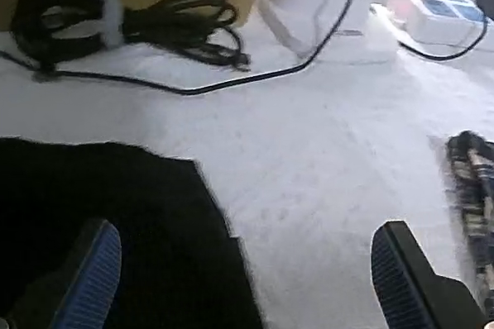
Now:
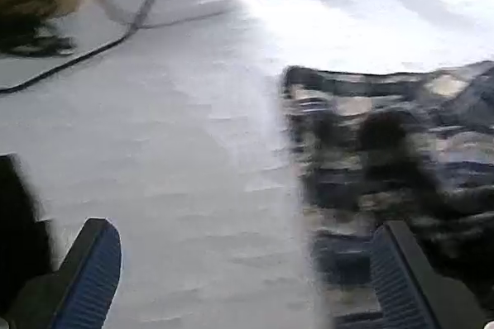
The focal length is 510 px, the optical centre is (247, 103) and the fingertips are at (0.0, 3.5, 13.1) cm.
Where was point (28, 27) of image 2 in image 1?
[202, 32]
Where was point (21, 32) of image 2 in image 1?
[195, 35]
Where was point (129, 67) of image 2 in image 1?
[302, 97]
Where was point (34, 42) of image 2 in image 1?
[208, 48]
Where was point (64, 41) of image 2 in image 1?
[243, 56]
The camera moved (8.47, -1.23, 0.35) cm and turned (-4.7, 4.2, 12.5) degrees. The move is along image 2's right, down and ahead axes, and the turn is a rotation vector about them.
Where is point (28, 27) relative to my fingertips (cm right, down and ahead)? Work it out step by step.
Same point in image 1: (202, 32)
Lens distortion: too large to triangulate
Depth: about 32.5 cm
Right of the camera: about -15.0 cm
Down from the camera: about -5.2 cm
Offset = (right, down, depth) - fingertips = (-15.0, -5.2, 32.5) - (0.0, 3.5, 13.1) = (-15.0, -8.7, 19.4) cm
Would the fingertips close on that exact spot? no
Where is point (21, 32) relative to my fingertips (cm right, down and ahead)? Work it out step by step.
Same point in image 1: (195, 35)
Lens distortion: too large to triangulate
Depth: about 32.2 cm
Right of the camera: about -15.4 cm
Down from the camera: about -4.8 cm
Offset = (right, down, depth) - fingertips = (-15.4, -4.8, 32.2) - (0.0, 3.5, 13.1) = (-15.4, -8.3, 19.1) cm
Would the fingertips close on that exact spot? no
